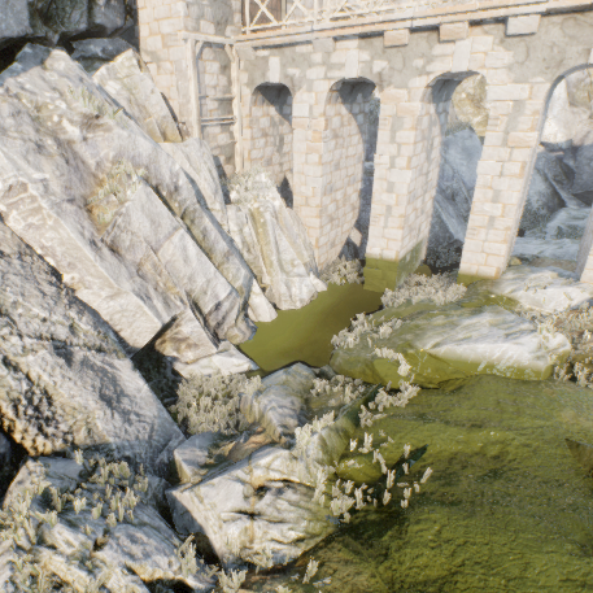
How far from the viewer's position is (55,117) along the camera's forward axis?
349 inches

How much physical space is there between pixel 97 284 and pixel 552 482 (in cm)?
894

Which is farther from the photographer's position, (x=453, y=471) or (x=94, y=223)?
(x=94, y=223)

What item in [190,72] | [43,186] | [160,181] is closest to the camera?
[43,186]

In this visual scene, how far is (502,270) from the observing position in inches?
553

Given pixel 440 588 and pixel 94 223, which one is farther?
pixel 94 223

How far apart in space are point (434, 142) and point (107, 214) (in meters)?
11.3

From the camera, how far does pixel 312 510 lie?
21.6ft

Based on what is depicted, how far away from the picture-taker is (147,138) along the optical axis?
10283 mm

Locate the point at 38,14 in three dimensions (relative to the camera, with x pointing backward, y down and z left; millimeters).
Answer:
(-9306, -6665, 6130)

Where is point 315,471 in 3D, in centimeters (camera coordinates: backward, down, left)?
(-698, 293, -29)

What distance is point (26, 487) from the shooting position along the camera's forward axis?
544cm

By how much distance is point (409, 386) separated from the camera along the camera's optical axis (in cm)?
900

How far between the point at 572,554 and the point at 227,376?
723 centimetres

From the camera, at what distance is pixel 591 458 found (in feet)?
23.1

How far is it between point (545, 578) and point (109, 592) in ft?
17.4

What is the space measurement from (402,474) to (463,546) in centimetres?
164

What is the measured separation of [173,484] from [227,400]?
104 inches

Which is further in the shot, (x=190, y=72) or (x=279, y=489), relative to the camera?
(x=190, y=72)

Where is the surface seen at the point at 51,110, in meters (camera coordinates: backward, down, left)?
(-8.82, -4.16, 5.51)

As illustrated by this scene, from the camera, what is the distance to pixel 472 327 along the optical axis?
1009cm

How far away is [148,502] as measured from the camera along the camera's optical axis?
261 inches

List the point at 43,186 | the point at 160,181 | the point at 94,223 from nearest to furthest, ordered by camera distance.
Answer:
the point at 43,186 < the point at 94,223 < the point at 160,181
